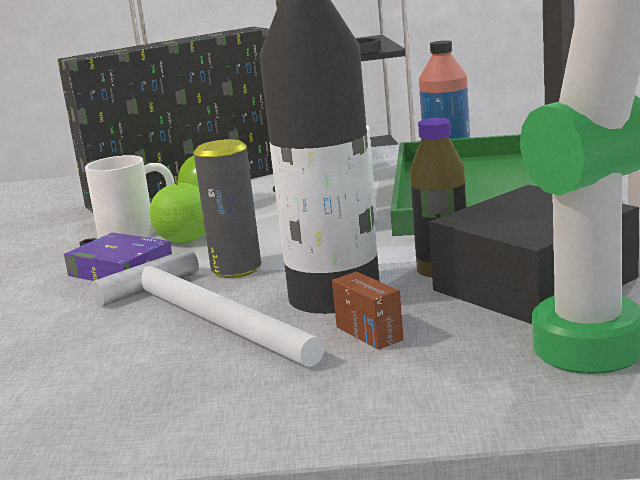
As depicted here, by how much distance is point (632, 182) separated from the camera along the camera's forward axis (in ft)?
3.167

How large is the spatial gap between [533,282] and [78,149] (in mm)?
674

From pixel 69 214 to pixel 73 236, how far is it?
0.100 m

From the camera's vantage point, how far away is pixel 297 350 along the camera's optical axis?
0.775m

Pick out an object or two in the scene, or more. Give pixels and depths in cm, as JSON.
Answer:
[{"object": "box", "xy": [368, 310], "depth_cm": 79.7}, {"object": "hammer", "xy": [207, 305], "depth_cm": 87.5}]

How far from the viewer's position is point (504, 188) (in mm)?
1175

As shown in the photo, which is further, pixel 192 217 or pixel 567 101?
pixel 192 217

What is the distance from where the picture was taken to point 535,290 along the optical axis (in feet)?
2.634

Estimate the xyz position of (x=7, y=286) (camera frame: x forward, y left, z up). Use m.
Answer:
(1.034, 0.333, -0.050)

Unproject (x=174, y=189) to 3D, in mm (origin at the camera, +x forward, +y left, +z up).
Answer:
(1088, 163, 57)

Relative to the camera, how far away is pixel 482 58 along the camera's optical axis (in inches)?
175.93

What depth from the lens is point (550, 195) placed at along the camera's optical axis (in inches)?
36.24

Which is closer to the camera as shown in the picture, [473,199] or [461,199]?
[461,199]

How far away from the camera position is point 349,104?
830 mm

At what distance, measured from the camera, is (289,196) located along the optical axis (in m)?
0.857

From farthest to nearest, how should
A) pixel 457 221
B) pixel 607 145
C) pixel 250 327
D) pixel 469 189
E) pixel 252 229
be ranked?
pixel 469 189 → pixel 252 229 → pixel 457 221 → pixel 250 327 → pixel 607 145

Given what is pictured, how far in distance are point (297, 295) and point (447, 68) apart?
0.542m

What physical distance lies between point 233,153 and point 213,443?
1.139ft
